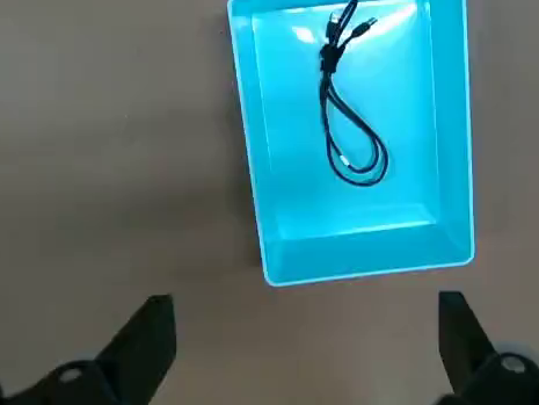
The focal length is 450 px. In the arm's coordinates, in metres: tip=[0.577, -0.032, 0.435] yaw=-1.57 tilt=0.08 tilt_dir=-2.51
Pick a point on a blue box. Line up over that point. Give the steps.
Blue box: at (327, 229)
Where the gripper would land: (314, 122)
Offset right in the picture ≈ 0.015 m
Offset up in the picture ≈ -0.143 m
Picture right, in the arm's axes = (cos(yaw), sin(yaw)) = (cos(-1.57), sin(-1.57)) = (0.001, -1.000)
Picture up, in the arm's axes = (-sin(yaw), cos(yaw)) = (1.000, 0.001)
Move = offset right × picture right + offset up × picture up = 0.015 × (0.001, -1.000) + (-0.143) × (1.000, 0.001) = (-0.143, -0.015) m
New position = tip + move = (0.577, -0.032) + (-0.143, -0.015) = (0.434, -0.047) m
Length of the move = √((-0.143)² + (-0.015)²) = 0.144 m
Lined up to begin with (within 0.02 m)? 0.144 ≥ 0.02, so no
